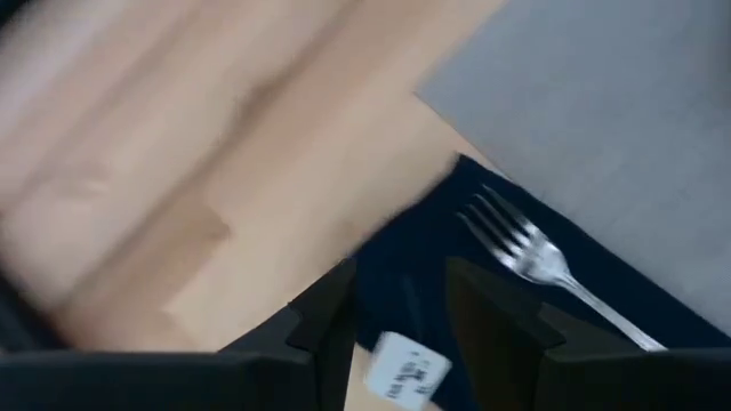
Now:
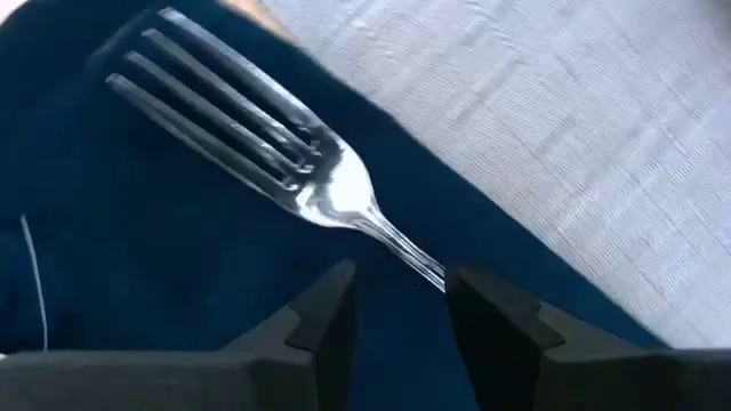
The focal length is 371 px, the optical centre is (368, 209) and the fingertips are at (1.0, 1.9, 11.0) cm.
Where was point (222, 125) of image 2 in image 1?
[497, 234]
